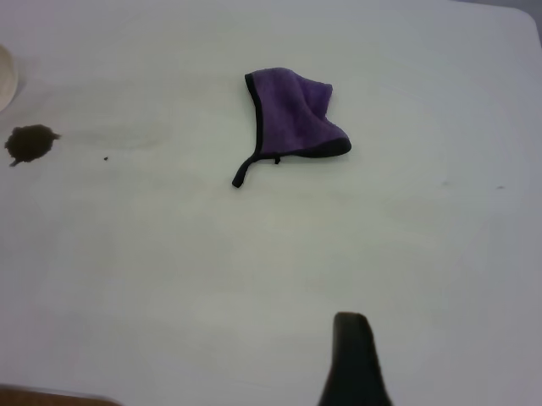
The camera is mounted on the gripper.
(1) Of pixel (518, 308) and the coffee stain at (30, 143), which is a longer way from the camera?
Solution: coffee stain at (30, 143)
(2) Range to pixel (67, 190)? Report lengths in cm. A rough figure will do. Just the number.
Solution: 54
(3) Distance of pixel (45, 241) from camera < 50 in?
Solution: yes
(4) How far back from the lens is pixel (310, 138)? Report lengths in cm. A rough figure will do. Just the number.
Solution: 56
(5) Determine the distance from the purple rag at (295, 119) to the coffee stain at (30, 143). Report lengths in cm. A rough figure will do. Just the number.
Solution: 29
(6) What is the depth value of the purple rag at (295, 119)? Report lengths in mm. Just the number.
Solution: 580
